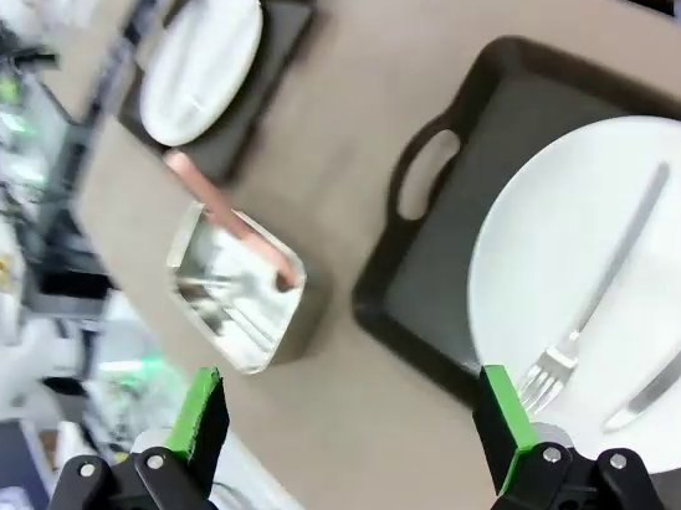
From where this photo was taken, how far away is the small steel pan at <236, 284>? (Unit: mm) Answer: 518 millimeters
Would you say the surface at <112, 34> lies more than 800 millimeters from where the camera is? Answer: yes
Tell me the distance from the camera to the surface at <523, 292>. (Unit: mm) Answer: 317 millimeters
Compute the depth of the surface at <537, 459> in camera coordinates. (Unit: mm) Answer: 87 millimeters
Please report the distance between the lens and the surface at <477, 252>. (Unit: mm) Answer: 333 millimeters
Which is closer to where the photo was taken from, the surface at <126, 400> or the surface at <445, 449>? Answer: the surface at <445, 449>
